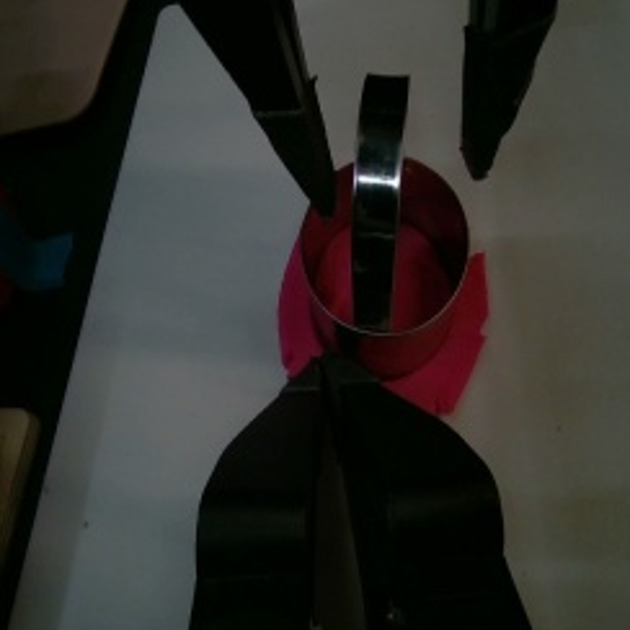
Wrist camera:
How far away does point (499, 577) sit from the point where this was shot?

69 millimetres

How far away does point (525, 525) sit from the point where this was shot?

128 millimetres

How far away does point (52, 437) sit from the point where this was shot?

161 millimetres

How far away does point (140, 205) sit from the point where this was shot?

191 millimetres

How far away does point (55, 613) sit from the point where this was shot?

139 millimetres

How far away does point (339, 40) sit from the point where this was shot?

208 millimetres

